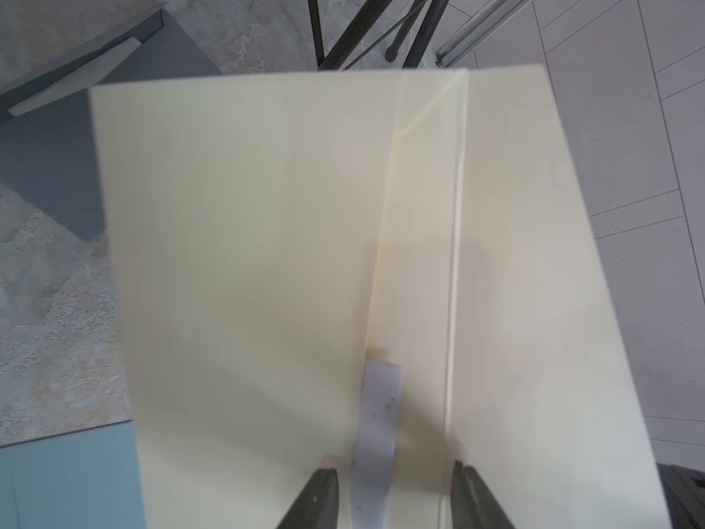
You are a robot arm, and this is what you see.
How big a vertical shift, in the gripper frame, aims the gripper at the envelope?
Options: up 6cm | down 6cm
up 6cm
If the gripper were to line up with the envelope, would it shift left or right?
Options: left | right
left
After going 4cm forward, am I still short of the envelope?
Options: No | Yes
No
